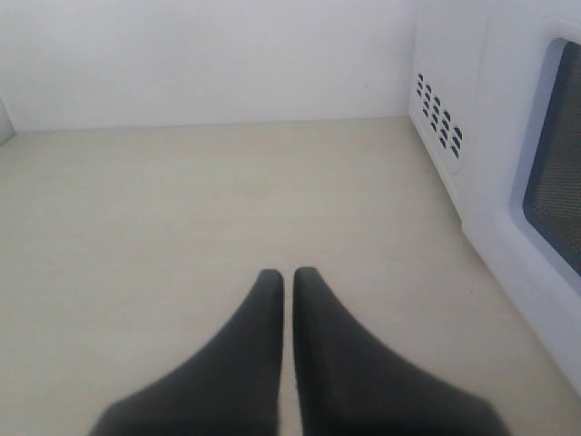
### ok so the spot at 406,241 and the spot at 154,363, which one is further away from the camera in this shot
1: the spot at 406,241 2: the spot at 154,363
1

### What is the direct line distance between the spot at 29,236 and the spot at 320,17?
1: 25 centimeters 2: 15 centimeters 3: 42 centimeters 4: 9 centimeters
3

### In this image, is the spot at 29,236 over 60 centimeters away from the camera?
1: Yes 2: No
2

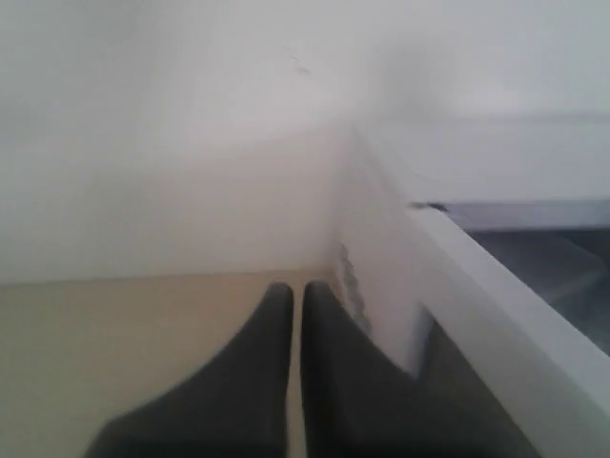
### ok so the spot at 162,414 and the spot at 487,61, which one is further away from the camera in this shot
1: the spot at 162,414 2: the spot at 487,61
2

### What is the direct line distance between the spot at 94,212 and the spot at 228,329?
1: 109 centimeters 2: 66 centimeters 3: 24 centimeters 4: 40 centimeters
3

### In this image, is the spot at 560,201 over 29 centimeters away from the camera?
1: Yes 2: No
1

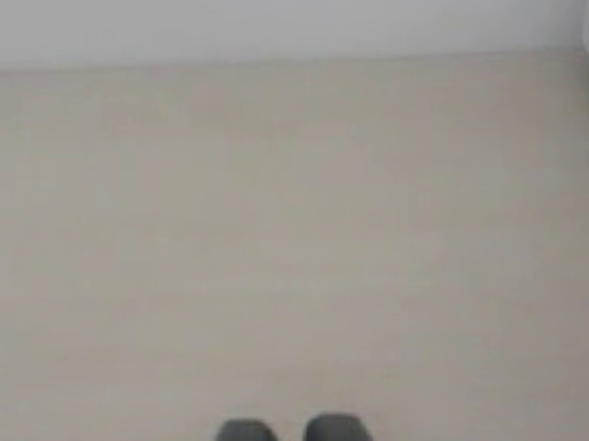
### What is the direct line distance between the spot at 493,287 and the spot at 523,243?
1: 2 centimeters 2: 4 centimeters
2

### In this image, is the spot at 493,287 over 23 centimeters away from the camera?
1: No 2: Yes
2

